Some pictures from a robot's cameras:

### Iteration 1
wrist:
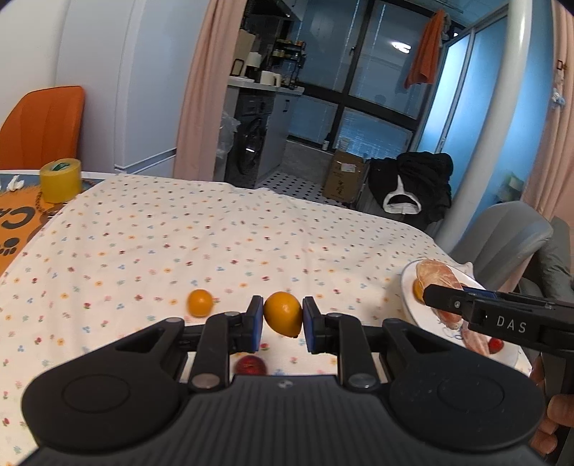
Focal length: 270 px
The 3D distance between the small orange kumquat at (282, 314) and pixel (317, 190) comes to 2.58m.
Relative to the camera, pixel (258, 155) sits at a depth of 2.05m.
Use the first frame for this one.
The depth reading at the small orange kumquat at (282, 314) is 0.14m.

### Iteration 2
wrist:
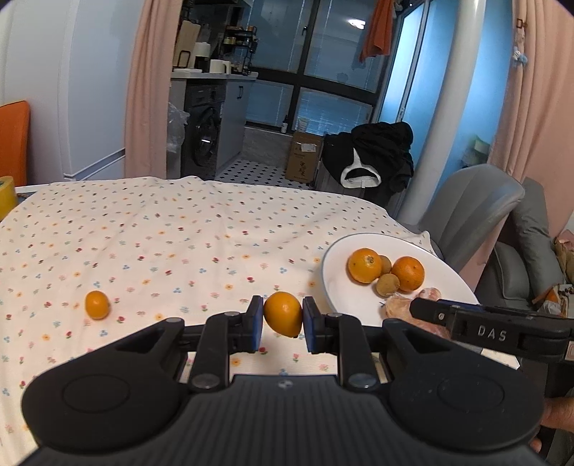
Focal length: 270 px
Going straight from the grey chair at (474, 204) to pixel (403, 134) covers 0.48m.
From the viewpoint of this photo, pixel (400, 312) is 0.25m away.
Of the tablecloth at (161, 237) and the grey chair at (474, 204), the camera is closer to the tablecloth.
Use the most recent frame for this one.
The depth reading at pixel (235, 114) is 2.21m.

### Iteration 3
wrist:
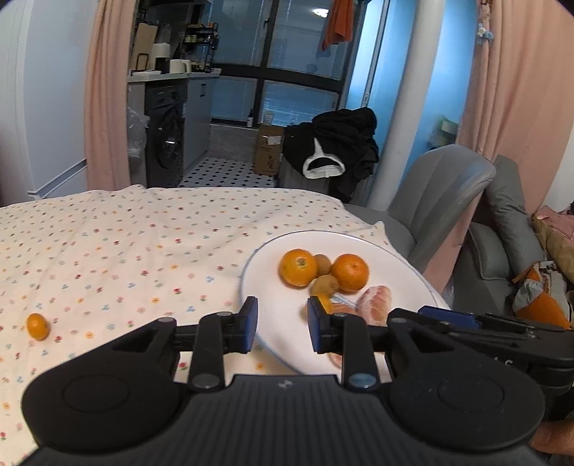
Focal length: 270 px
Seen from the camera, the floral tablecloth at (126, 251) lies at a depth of 0.28m.
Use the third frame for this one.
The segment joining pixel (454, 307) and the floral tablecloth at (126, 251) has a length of 1.32m.
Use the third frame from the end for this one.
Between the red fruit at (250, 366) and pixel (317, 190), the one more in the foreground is the red fruit at (250, 366).

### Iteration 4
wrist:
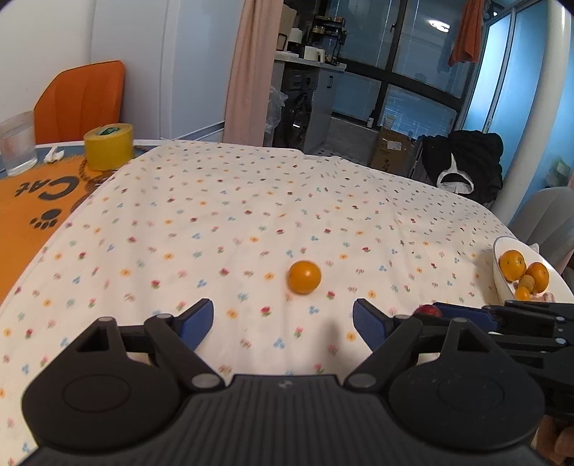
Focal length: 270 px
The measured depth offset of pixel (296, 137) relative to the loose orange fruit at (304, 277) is 1.63m.

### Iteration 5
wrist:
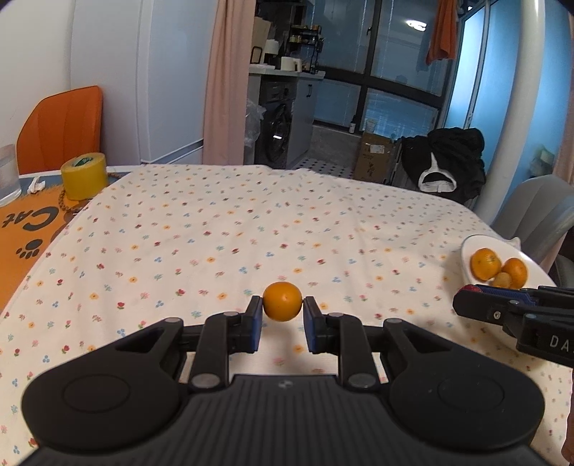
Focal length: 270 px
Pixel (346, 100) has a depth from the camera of 2.44m.
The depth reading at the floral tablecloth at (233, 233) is 0.30m.
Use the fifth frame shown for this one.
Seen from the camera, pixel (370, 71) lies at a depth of 2.17m.
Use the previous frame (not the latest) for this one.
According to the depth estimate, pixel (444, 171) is 1.00m from the camera.
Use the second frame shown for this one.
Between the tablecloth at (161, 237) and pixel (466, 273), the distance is 1.27m.
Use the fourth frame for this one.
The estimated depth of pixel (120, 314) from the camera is 0.15m.
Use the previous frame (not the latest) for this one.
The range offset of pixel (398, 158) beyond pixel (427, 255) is 1.92m.
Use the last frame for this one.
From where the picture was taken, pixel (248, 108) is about 1.30m away.
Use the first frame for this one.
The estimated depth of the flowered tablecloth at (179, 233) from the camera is 0.33m.
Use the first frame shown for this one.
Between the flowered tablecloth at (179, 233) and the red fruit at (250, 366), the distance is 0.21m.
